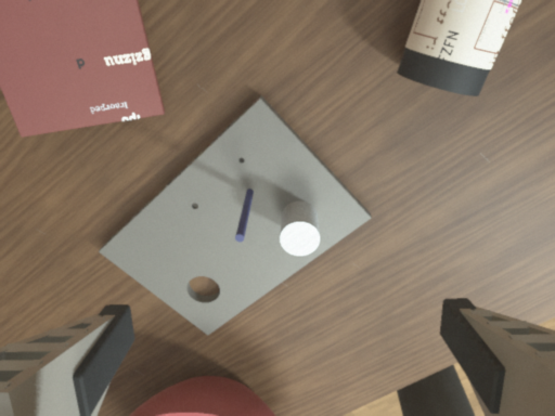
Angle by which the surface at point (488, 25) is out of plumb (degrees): 78 deg
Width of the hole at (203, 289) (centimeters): 2.8 centimeters
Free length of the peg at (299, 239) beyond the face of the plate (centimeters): 3.1 centimeters
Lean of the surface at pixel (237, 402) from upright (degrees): 23 deg
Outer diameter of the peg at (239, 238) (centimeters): 0.5 centimeters
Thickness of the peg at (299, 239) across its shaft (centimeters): 2.7 centimeters
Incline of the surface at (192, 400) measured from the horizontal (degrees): 73 deg
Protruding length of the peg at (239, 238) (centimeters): 6.4 centimeters
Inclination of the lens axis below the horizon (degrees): 62 deg
